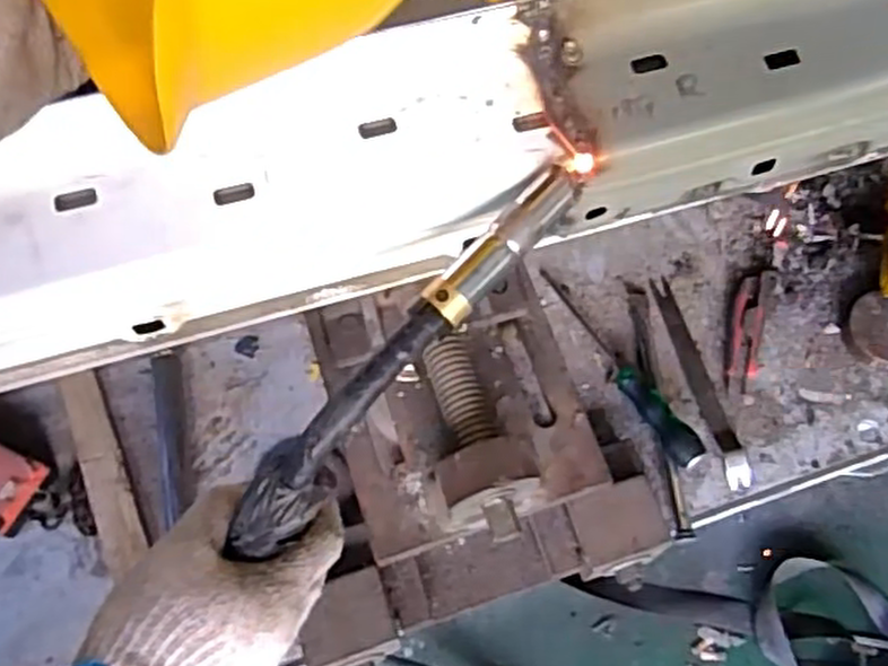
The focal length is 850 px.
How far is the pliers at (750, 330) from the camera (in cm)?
89.9
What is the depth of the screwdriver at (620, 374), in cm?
86.5
